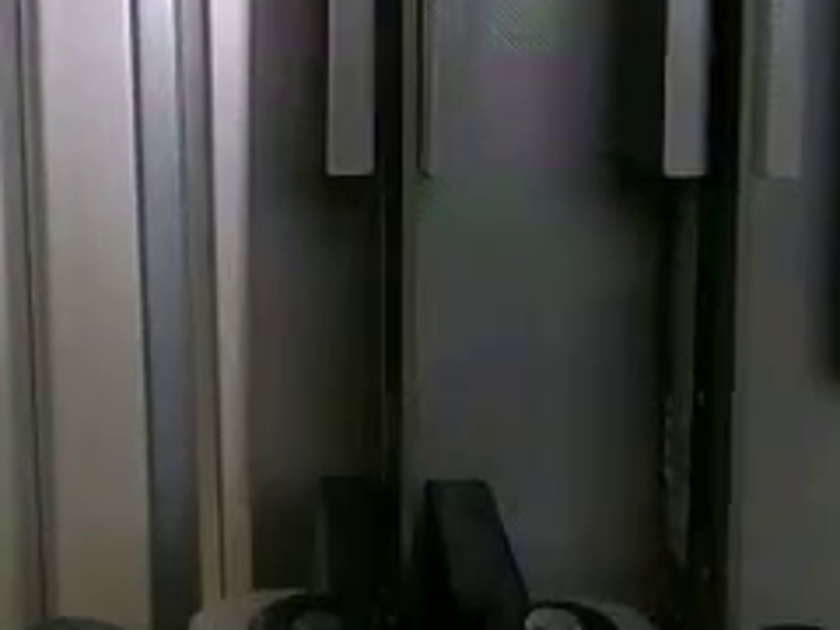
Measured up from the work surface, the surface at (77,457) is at 0.0cm.
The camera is 18.0cm above the work surface.
